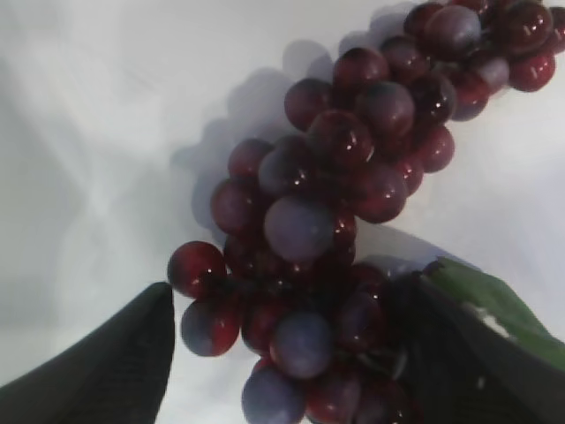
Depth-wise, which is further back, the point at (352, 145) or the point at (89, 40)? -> the point at (89, 40)
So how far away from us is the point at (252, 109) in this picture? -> 17.3 cm
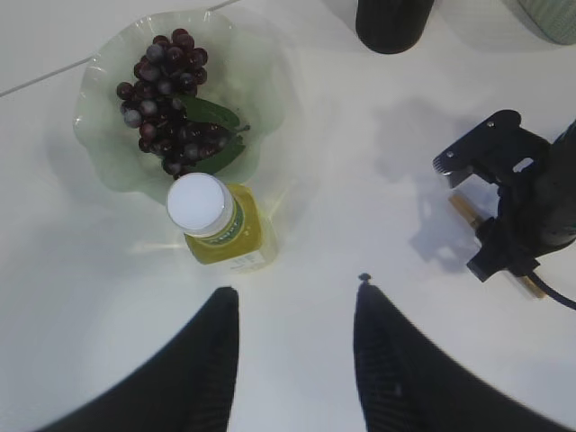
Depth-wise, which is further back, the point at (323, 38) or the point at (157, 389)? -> the point at (323, 38)
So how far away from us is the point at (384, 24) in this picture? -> 47.2 cm
